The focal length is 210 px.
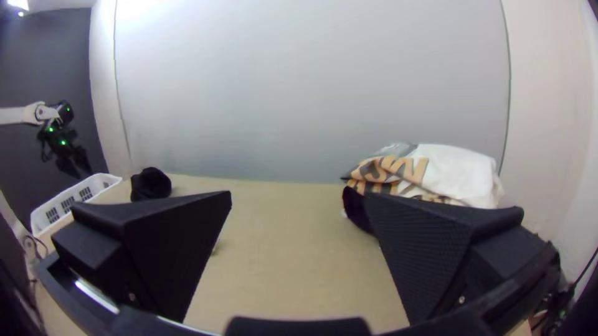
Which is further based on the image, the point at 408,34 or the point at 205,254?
the point at 408,34

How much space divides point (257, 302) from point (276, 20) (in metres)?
0.730

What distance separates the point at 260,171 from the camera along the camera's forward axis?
2.590 ft

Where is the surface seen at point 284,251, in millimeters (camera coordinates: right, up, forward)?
(-28, -203, 361)

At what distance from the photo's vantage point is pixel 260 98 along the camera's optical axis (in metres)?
0.705

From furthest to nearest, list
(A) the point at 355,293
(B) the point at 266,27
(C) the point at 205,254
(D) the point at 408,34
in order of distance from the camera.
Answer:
(B) the point at 266,27 > (D) the point at 408,34 > (A) the point at 355,293 > (C) the point at 205,254

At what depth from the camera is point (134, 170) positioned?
3.503 feet

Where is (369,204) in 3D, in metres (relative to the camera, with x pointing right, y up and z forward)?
(0.035, -0.031, 0.101)

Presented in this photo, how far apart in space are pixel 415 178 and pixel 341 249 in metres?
0.182

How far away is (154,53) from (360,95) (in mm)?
920

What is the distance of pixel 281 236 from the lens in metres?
0.403

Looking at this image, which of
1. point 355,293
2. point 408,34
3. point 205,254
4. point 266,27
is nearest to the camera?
point 205,254

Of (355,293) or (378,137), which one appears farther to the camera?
(378,137)

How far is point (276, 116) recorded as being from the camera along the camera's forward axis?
2.330 feet

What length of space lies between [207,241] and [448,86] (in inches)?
28.17

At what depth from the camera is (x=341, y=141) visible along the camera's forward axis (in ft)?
2.232

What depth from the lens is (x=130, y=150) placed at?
1024 mm

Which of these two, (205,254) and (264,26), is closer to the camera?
(205,254)

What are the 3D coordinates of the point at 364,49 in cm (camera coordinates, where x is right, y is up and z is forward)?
(19.5, 27.8, 57.5)

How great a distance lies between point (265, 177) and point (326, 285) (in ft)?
1.810

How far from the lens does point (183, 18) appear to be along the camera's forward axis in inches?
26.93

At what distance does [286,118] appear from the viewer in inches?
27.72

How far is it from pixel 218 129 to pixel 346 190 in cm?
56.9
